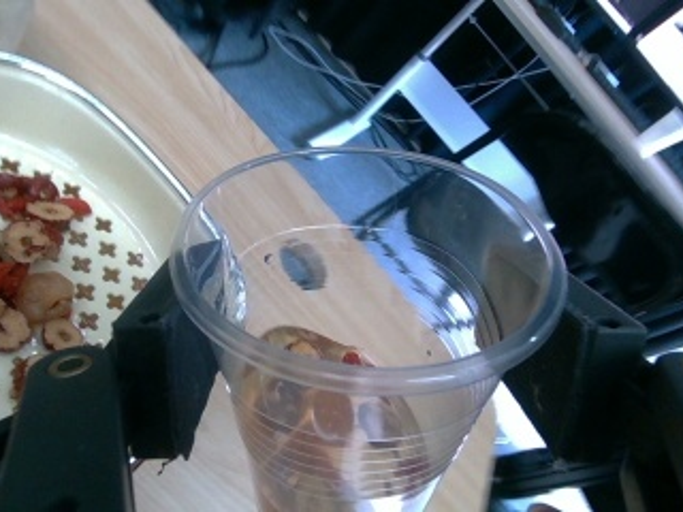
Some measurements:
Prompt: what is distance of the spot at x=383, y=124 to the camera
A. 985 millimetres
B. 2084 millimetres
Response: B. 2084 millimetres

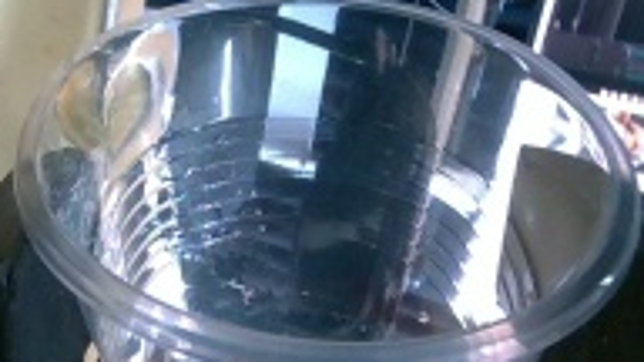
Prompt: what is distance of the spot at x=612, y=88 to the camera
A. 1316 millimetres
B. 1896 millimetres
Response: B. 1896 millimetres

